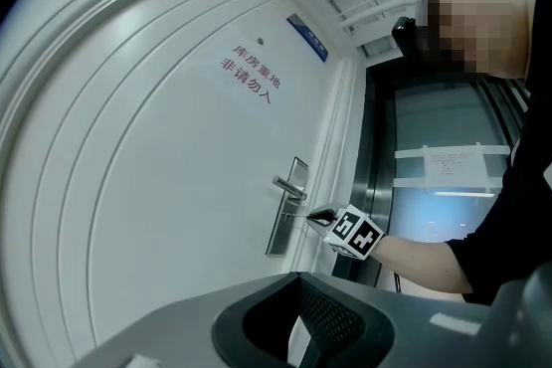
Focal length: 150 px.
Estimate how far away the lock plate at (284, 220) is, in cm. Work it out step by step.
True span ≈ 31.7 cm
Edge pixels: (282, 254), (293, 159)
Apparent span = sqrt((293 - 282)^2 + (254 - 159)^2) = 96 px
Depth = focal length * true span / apparent span = 150 * 31.7 / 96 = 49.5 cm
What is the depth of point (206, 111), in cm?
29.0
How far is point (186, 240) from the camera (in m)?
0.280
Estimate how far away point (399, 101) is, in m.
0.830
